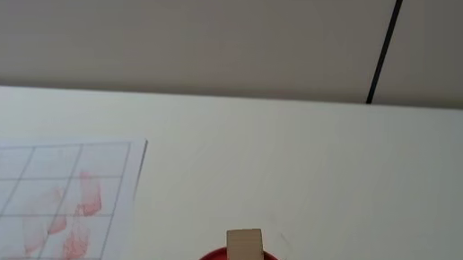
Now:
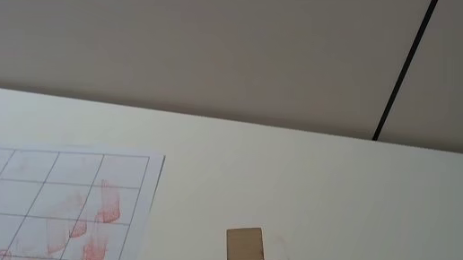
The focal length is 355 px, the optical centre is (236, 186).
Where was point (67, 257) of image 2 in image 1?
[46, 255]
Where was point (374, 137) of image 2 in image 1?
[368, 100]
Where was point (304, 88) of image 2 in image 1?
[290, 54]
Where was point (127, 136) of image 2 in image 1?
[106, 124]
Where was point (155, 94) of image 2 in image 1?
[133, 78]
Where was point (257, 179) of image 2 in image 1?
[246, 156]
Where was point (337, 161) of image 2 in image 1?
[332, 130]
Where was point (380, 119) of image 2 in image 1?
[372, 81]
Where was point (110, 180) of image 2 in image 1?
[90, 171]
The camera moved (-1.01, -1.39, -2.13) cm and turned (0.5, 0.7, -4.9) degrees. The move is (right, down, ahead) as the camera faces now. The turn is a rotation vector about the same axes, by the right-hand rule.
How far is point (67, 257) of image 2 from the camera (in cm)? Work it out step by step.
In image 1: (46, 255)
Lens distortion: small
Without the rotation = (46, 255) rotated by (-0.5, -0.7, 4.9) degrees = (35, 242)
Shift in x = 35 - 67 = -32 px
Pixels from centre = 35 - 236 = -201 px
Depth = (focal length × move right - pixels from centre × move ahead) / shift = (355 × (-1.01) - (-201) × (-2.13)) / (-32) = (-358.55 - 428.13) / (-32) = -786.68 / (-32) = 24.6 cm
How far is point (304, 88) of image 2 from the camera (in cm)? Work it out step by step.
In image 1: (290, 54)
Lens distortion: small
Without the rotation = (290, 54) rotated by (-0.5, -0.7, 4.9) degrees = (296, 63)
Shift in y = 63 - 88 = -25 px
Pixels from centre = 63 - 186 = -123 px
Depth = (focal length × move down - pixels from centre × move ahead) / shift = (355 × (-1.39) - (-123) × (-2.13)) / (-25) = (-493.45 - 261.99) / (-25) = -755.44 / (-25) = 30.2 cm
